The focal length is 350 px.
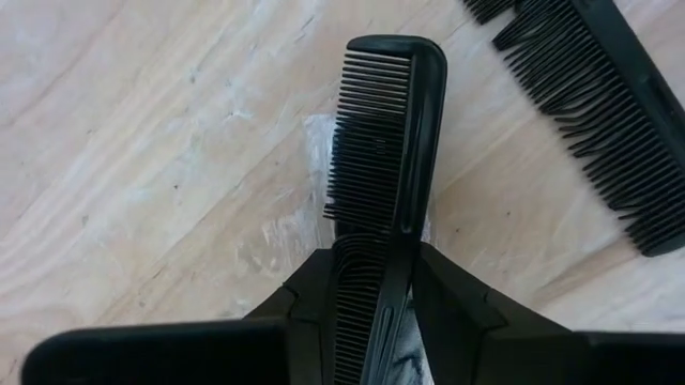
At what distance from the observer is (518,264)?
0.11m

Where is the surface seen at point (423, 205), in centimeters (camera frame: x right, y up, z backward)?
(2.2, -0.3, -9.7)

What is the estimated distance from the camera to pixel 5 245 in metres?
0.14

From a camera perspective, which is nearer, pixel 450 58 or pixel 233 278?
pixel 450 58

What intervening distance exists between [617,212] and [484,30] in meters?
0.07

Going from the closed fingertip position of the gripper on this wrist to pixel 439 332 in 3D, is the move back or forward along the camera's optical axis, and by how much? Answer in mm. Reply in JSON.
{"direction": "back", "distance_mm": 30}

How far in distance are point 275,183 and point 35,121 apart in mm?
90

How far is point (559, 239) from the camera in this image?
0.363 feet

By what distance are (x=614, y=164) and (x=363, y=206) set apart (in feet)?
0.25

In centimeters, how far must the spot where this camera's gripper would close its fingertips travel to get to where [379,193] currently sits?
2.2

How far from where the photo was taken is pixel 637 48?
0.315ft

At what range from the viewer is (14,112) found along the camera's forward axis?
123 millimetres

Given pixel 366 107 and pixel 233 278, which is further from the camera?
pixel 233 278

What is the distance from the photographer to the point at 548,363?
0.140ft

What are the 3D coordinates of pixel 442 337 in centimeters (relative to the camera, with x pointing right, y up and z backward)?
(2.2, -3.2, -7.8)

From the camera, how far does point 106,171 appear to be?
0.12m

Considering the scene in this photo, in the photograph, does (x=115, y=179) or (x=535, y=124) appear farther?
(x=115, y=179)

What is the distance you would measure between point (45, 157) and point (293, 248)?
3.84 inches

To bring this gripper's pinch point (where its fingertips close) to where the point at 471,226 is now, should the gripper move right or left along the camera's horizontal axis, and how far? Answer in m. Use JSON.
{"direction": "right", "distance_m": 0.031}

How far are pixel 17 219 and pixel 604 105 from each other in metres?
0.21

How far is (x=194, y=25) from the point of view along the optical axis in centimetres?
10.9

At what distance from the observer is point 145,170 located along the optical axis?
0.12m

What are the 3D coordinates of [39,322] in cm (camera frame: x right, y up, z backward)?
(-12.7, -5.3, -14.3)

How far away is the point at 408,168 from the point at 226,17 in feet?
0.24

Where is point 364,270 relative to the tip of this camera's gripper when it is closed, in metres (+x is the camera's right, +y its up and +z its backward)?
(-0.004, -0.003, 0.006)
